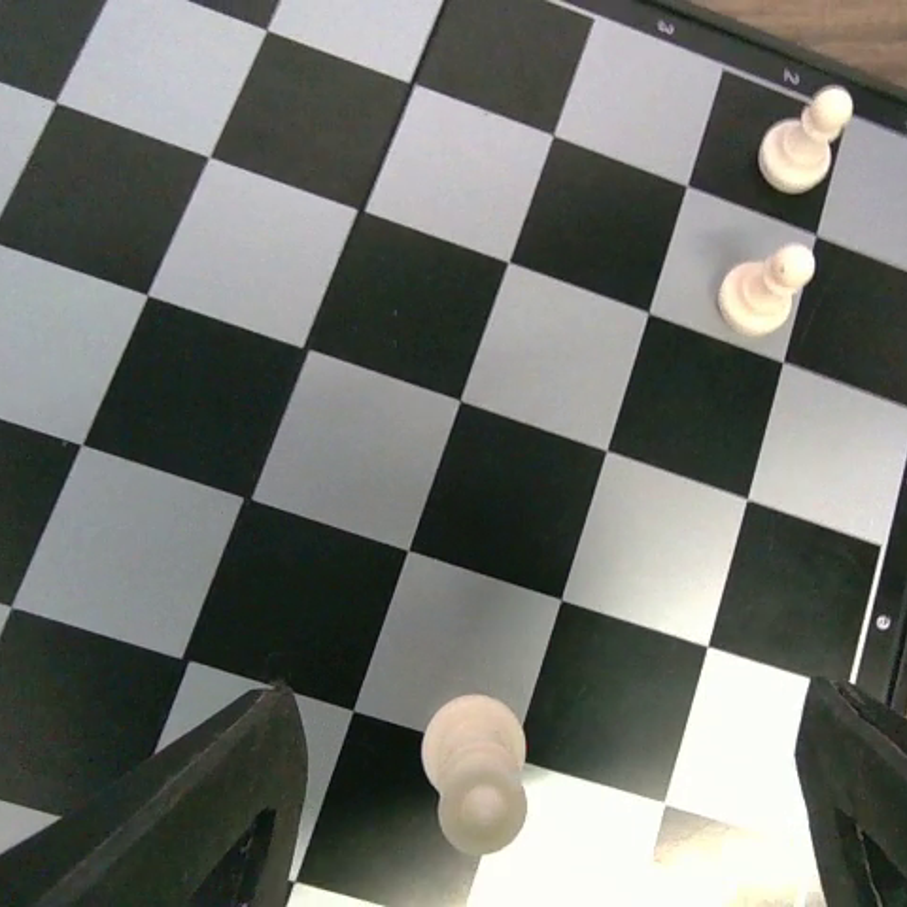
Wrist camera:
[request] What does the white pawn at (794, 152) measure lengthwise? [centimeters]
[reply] 2.3 cm
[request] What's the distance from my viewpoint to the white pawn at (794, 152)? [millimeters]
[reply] 160 mm
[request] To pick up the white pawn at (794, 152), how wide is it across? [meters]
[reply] 0.013 m
